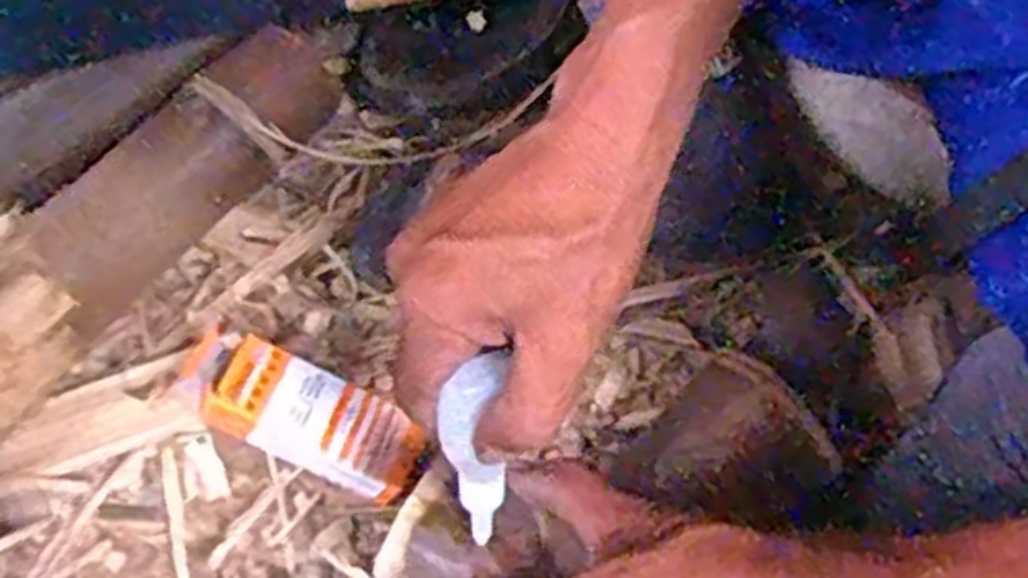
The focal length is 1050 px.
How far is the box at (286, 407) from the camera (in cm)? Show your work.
Endpoints: (184, 357), (421, 472)
Actual size: about 13.1 cm
Size in the image = sqrt((421 - 184)^2 + (472 - 357)^2) = 263 px
Distance from the camera = focal length * actual size / size in the image = 1050 * 13.1 / 263 = 52.3 cm
